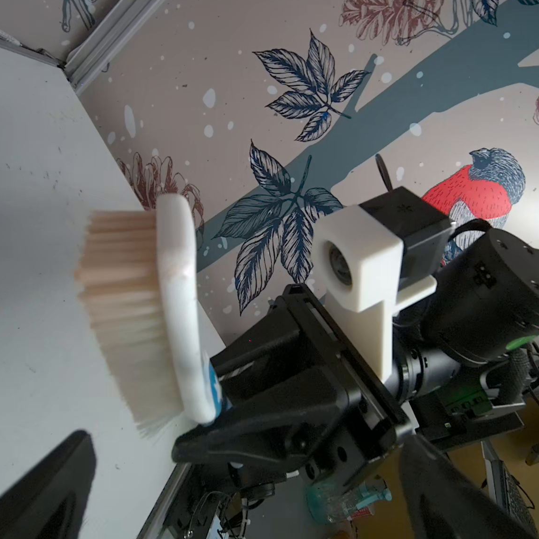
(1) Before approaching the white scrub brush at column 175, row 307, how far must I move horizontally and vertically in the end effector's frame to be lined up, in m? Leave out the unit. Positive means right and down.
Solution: (-0.019, -0.043)
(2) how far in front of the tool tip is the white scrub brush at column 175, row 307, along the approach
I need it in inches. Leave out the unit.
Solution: 0.2
